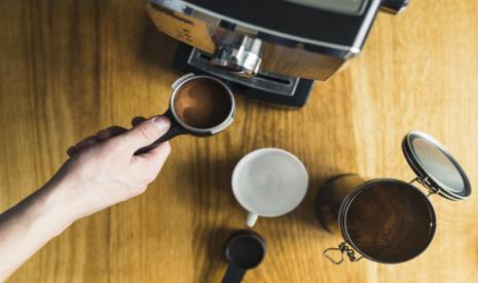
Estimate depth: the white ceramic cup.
90.6 centimetres
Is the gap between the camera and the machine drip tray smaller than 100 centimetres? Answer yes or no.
Yes
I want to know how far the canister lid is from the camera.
81.1 centimetres
